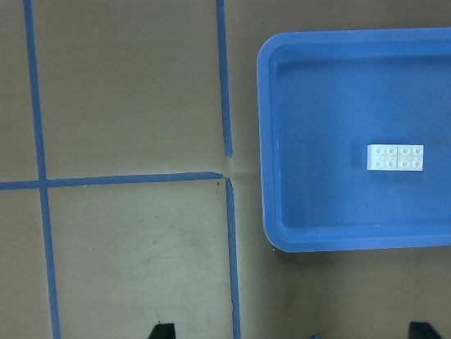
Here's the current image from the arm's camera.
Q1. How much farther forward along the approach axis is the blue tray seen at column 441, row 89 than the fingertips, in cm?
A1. 35.0

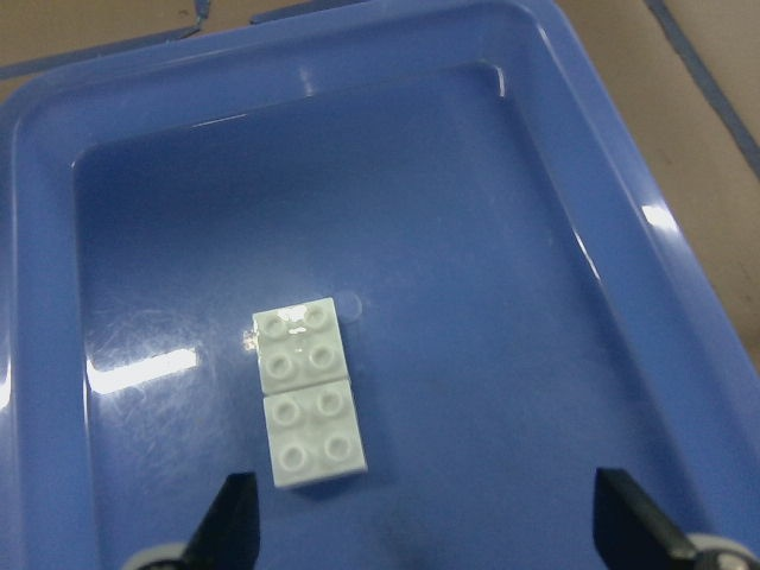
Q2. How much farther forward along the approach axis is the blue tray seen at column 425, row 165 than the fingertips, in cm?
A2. 11.4

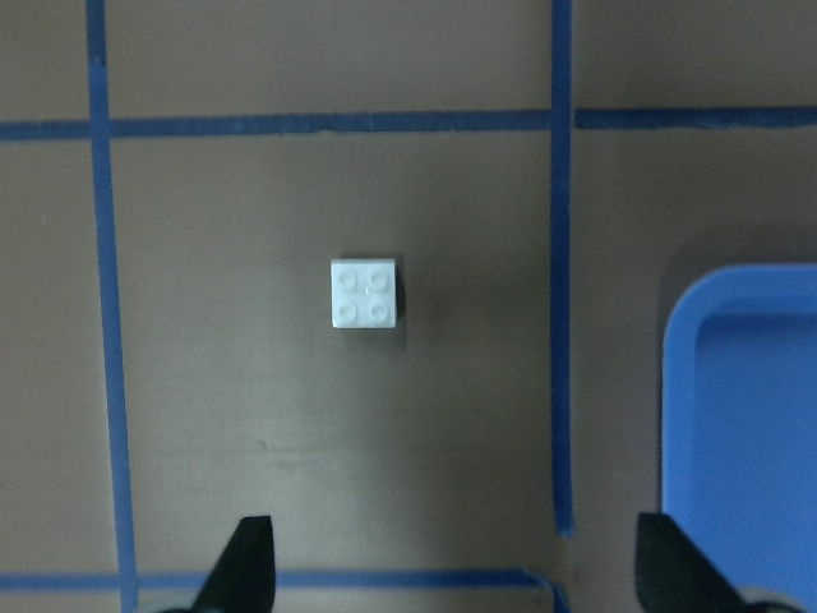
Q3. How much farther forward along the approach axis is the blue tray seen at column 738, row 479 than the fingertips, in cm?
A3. 15.0

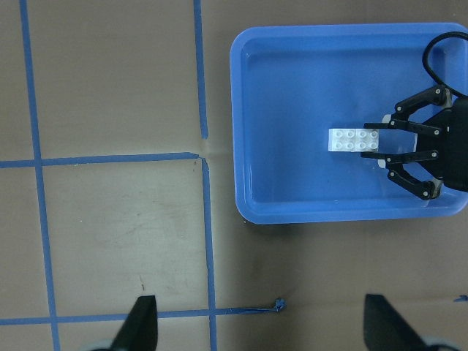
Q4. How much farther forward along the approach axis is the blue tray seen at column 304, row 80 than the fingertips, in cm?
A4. 34.4

